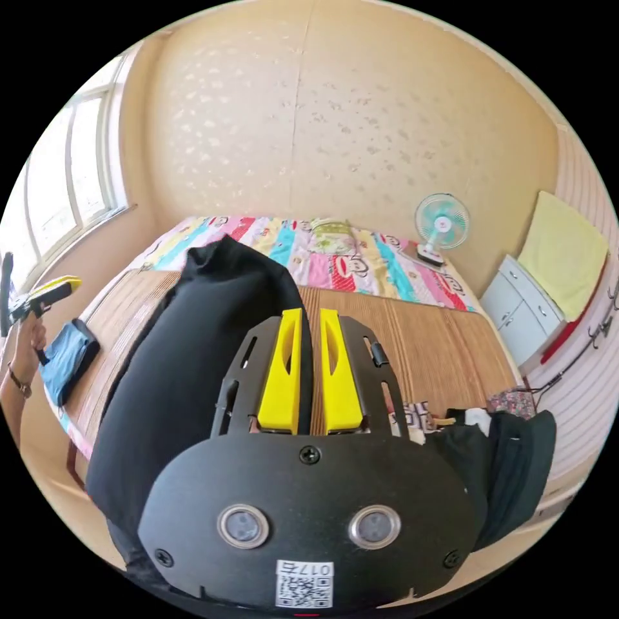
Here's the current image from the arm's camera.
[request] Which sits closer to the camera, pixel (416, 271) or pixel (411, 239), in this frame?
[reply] pixel (416, 271)
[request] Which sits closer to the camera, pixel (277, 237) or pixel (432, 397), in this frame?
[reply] pixel (432, 397)
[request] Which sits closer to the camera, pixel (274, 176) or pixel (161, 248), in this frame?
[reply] pixel (161, 248)
